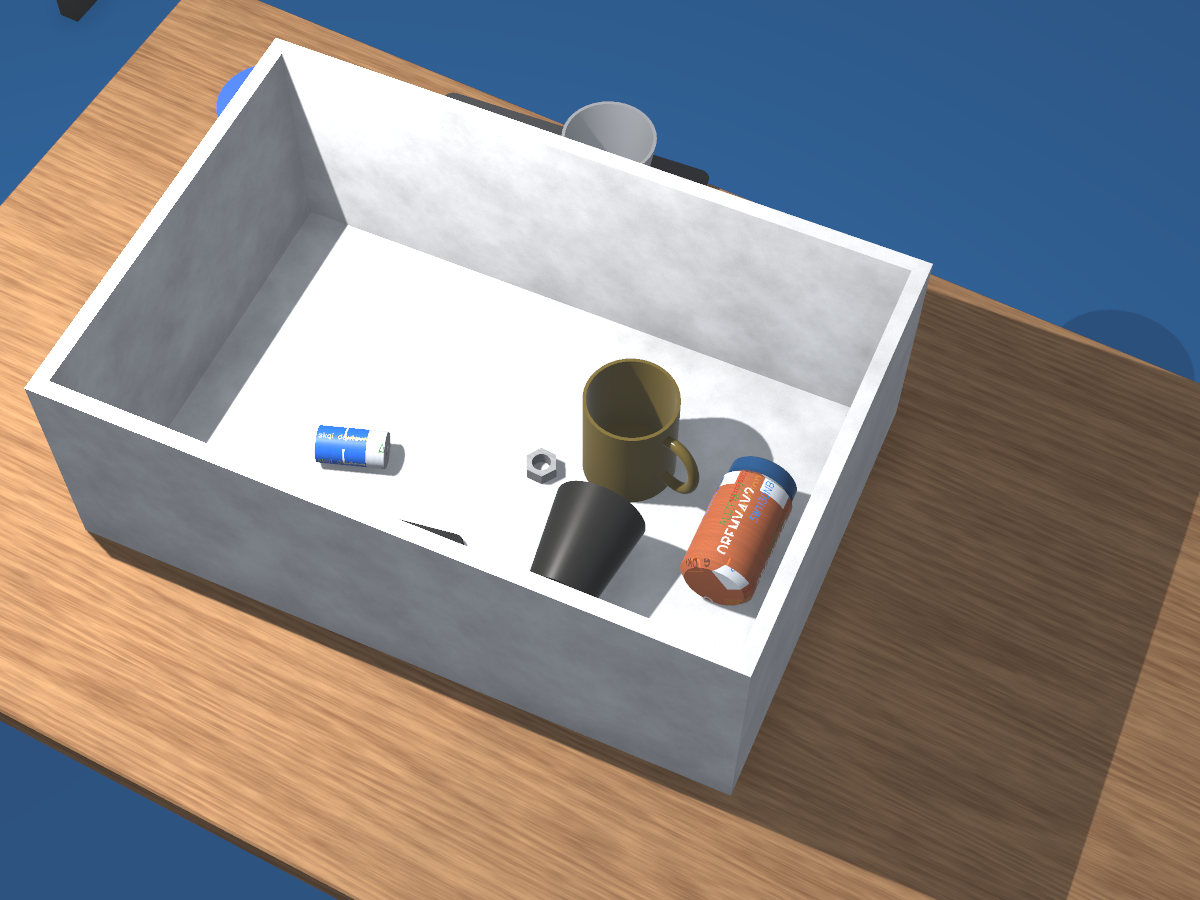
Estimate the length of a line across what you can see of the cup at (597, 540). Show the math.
Actual size ≈ 7.3 cm
Endpoints: (547, 521), (629, 553)
Apparent size = √((629 - 547)² + (553 - 521)²) = 88 px
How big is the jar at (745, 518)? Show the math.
Actual size ≈ 12.8 cm
Endpoints: (707, 599), (773, 462)
Apparent size = √((773 - 707)² + (599 - 462)²) = 152 px
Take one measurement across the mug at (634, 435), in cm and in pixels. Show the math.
Actual size ≈ 12.4 cm
Endpoints: (622, 359), (645, 499)
Apparent size = √((645 - 622)² + (499 - 359)²) = 142 px
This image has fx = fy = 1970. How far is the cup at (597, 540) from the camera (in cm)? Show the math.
Depth = focal length · actual size / apparent size = 1970 · 7.3 / 88 = 163.4 cm
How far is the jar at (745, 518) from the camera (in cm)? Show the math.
Depth = focal length · actual size / apparent size = 1970 · 12.8 / 152 = 165.9 cm
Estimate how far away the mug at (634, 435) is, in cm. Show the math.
Depth = focal length · actual size / apparent size = 1970 · 12.4 / 142 = 172.0 cm
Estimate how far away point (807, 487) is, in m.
1.730
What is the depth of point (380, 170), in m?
1.784
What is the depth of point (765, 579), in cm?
168.1
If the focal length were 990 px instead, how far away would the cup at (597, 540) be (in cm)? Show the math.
Depth = focal length · actual size / apparent size = 990 · 7.3 / 88 = 82.1 cm
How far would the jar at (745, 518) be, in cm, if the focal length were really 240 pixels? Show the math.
Depth = focal length · actual size / apparent size = 240 · 12.8 / 152 = 20.2 cm
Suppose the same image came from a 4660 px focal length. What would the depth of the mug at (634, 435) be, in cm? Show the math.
Depth = focal length · actual size / apparent size = 4660 · 12.4 / 142 = 406.9 cm
